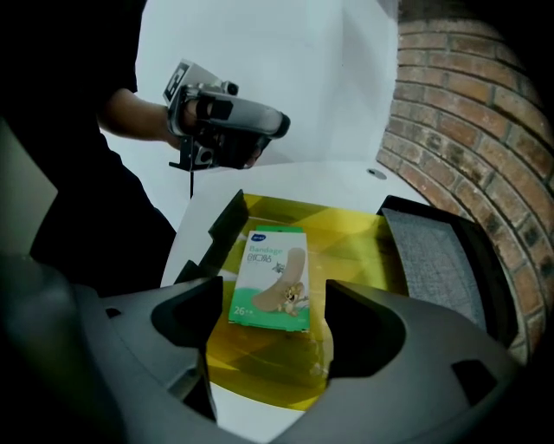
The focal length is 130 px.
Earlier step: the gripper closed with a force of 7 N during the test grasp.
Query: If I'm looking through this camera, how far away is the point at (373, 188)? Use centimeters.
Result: 27.5
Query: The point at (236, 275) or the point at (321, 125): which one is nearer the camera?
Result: point at (236, 275)
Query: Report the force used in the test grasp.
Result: 7 N
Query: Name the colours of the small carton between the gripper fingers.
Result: The carton is green and white.
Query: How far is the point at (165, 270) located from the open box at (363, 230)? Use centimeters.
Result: 29.2
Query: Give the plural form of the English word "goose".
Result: Geese
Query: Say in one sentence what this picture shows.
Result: It shows a gripper reaching toward a small bandage box inside a yellow container, while a person nearby holds a handheld device.
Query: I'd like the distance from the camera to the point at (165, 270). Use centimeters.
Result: 15.2
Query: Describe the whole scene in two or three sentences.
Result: A small bandage box lies in a yellow, see-through container with dark edges on a white surface, with two dark gripper fingers on either side in the foreground. A person in dark clothes stands at the left, holding a grey and black handheld device. Behind them are a plain pale wall and a brick wall.
